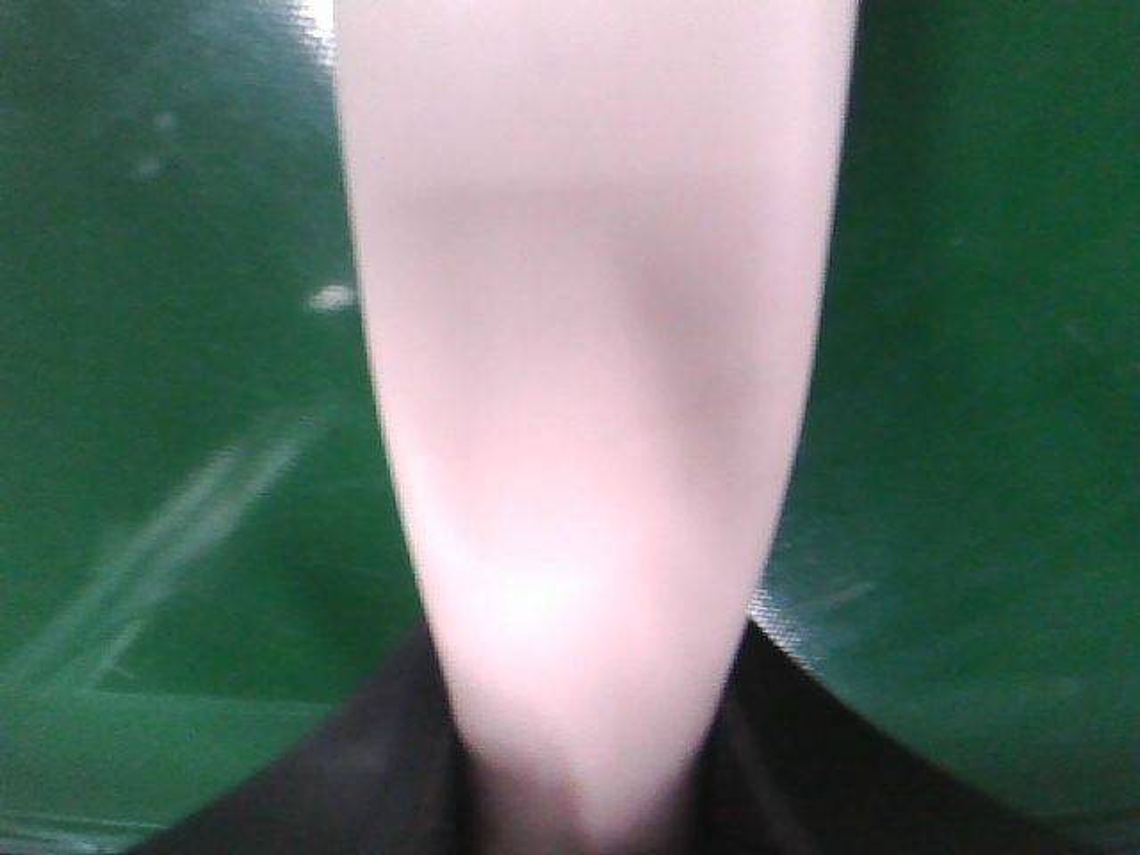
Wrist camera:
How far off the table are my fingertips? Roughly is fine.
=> about 30 mm
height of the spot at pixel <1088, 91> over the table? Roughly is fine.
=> about 0 mm
